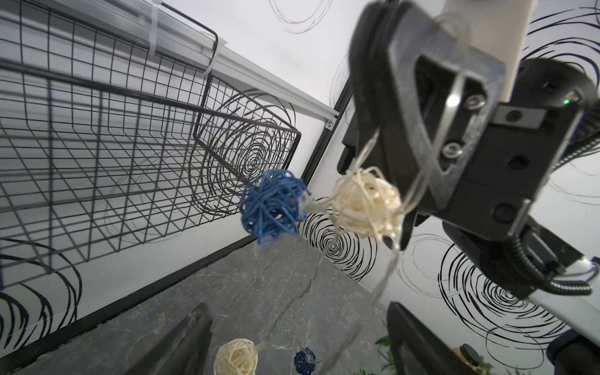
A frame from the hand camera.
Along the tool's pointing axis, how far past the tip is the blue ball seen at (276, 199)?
1.1 cm
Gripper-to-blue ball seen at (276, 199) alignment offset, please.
0.9 cm to the left / 4.7 cm up
